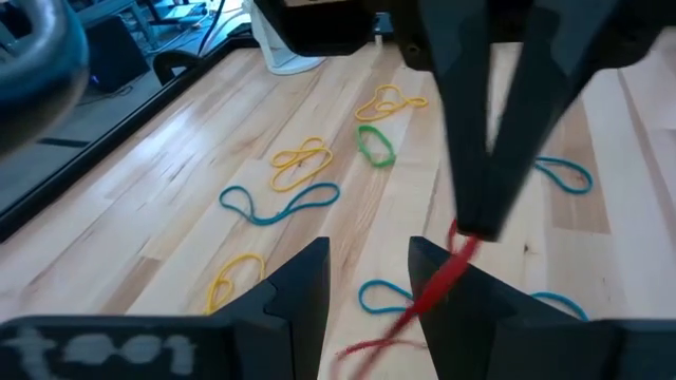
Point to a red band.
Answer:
[449,269]

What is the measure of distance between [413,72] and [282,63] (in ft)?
0.70

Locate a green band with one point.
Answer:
(374, 145)

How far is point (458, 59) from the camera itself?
82 millimetres

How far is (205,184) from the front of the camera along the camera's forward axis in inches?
15.24

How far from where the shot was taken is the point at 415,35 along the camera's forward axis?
0.378ft

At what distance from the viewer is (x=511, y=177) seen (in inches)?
2.90

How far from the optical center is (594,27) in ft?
0.23

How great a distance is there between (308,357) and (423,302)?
0.04 metres

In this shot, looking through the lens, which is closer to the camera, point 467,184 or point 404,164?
point 467,184

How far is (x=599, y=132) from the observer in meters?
0.33

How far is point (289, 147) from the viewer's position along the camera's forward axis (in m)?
0.41

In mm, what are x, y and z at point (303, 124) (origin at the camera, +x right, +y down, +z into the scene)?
(-47, -89, 439)

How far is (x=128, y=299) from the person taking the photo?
0.958 feet

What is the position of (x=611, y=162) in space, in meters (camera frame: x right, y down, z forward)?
(0.240, -0.028, 0.300)

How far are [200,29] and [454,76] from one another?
14.078 ft

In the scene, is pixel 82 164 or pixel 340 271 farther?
pixel 82 164

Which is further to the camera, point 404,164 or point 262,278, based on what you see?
point 404,164

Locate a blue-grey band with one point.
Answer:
[264,221]

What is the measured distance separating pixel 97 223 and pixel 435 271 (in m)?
0.41
